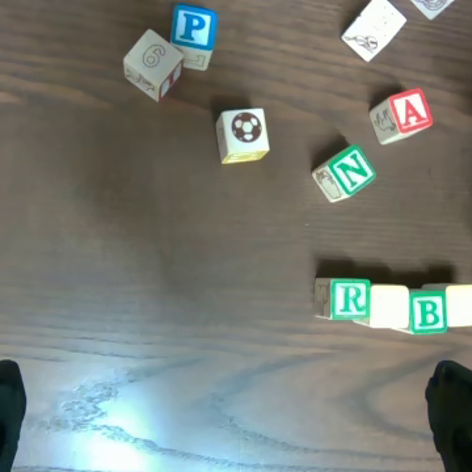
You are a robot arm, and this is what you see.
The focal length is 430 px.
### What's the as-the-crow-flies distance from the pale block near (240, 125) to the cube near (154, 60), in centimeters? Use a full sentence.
From the pale block near (240, 125) to the cube near (154, 60) it is 7.3 centimeters.

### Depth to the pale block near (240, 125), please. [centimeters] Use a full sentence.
The pale block near (240, 125) sits 29.4 centimeters from the camera.

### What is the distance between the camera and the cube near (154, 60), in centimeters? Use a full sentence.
The cube near (154, 60) lies at roughly 28.8 centimeters from the camera.

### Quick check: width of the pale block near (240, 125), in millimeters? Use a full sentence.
Measured across, the pale block near (240, 125) comes to 34 millimeters.

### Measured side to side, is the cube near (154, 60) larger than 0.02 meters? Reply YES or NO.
YES.

